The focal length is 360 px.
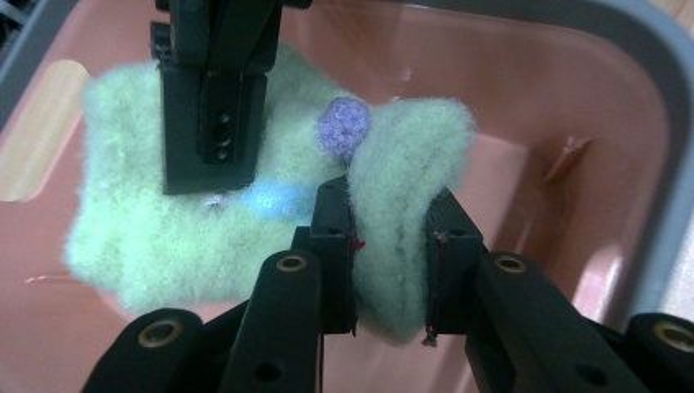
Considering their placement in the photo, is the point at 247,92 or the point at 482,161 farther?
the point at 482,161

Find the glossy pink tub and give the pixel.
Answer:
(524, 99)

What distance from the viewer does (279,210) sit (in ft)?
0.314

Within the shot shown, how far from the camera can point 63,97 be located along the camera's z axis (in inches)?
7.68

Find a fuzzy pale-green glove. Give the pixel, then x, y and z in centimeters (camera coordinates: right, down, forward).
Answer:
[205, 221], at (-3.7, 0.7, 9.3)

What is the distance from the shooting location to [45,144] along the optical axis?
196mm

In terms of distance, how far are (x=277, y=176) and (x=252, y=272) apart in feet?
0.088

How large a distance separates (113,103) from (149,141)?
13 mm

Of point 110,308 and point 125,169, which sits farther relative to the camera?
point 110,308

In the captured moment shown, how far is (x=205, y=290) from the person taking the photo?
0.301 ft

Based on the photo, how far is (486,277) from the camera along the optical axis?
0.218 ft

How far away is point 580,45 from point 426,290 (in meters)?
0.079

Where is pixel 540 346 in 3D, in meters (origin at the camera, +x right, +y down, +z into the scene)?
(0.028, 0.021, 0.050)

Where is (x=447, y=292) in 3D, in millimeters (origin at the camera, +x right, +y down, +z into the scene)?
(22, 21, 75)

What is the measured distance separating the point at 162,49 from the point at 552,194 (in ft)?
0.521

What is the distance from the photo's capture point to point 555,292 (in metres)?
0.062

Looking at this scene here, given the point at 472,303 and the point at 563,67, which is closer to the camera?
the point at 472,303

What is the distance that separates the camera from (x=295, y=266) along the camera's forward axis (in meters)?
0.071

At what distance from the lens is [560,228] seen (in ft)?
0.496
